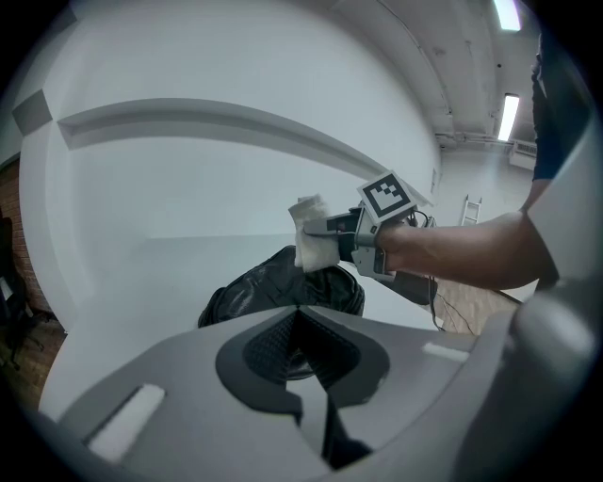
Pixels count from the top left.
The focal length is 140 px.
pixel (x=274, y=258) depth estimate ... 40.0 cm
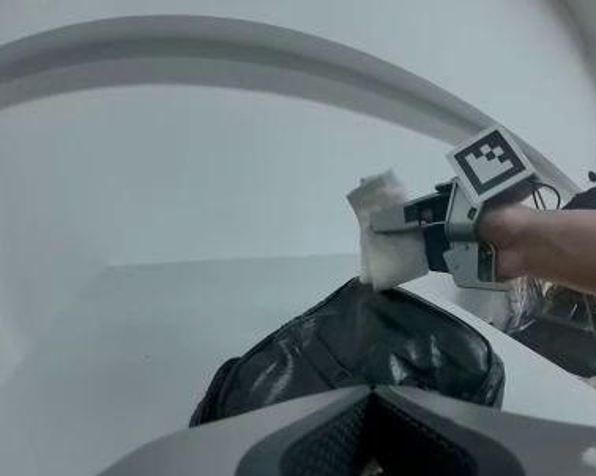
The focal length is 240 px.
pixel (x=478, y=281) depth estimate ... 18.8 cm
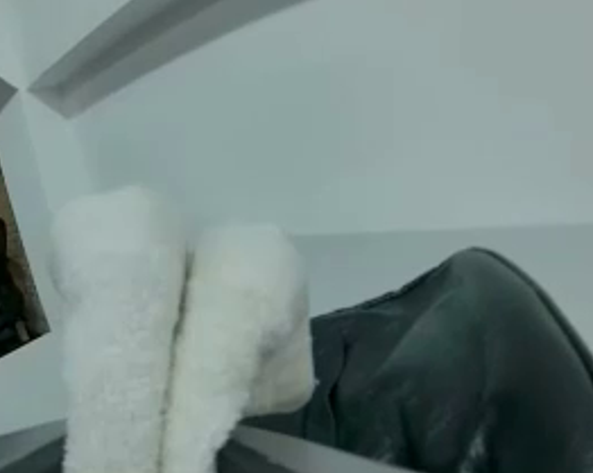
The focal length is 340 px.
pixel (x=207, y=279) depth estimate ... 8.6 cm
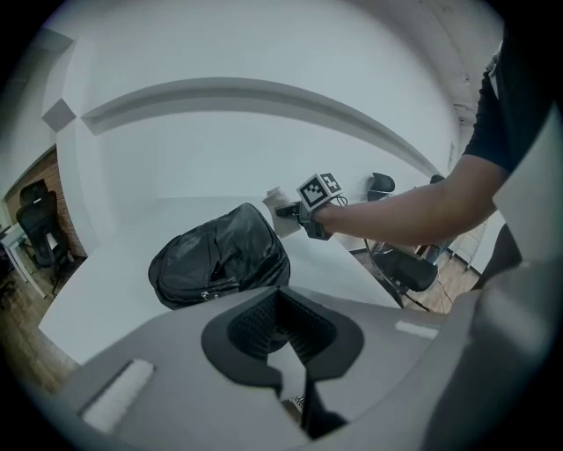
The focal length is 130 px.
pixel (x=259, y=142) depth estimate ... 81.5 cm
